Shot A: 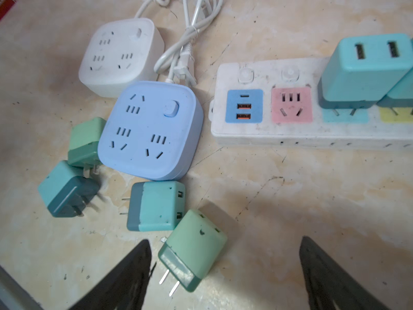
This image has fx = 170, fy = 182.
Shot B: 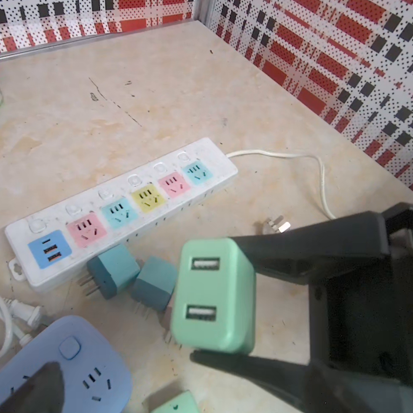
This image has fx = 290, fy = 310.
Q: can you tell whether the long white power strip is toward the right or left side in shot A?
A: right
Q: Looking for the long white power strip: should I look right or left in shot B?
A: left
